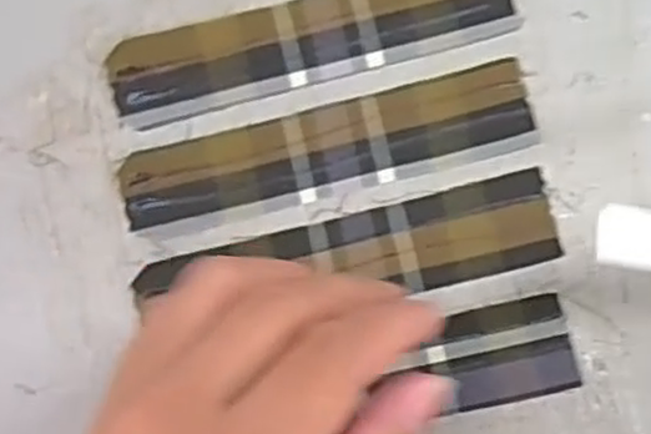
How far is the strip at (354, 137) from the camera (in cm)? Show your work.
Edge pixels: (124, 203), (526, 100)
Physical size: about 14.3 cm
Apparent size = sqrt((526 - 124)^2 + (203 - 100)^2) = 415 px
Focal length: about 890 px
Distance = focal length * physical size / apparent size = 890 * 14.3 / 415 = 30.7 cm
